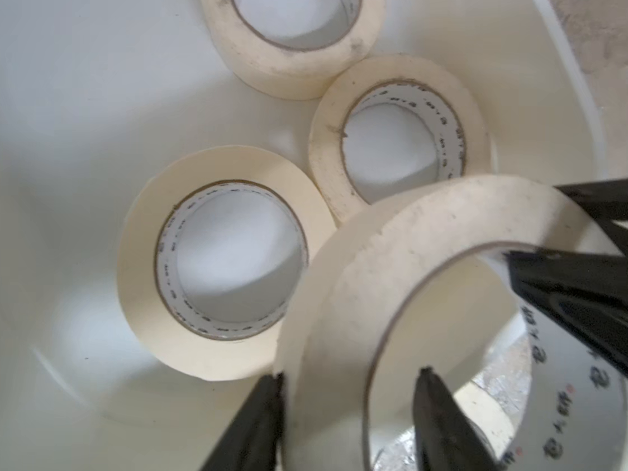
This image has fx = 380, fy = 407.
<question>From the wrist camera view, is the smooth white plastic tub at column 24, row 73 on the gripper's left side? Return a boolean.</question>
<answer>true</answer>
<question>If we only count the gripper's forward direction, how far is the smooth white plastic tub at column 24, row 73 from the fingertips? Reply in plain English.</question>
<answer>Looking down the gripper's axis, the fingertips are behind the smooth white plastic tub at column 24, row 73 by 16.9 cm.</answer>
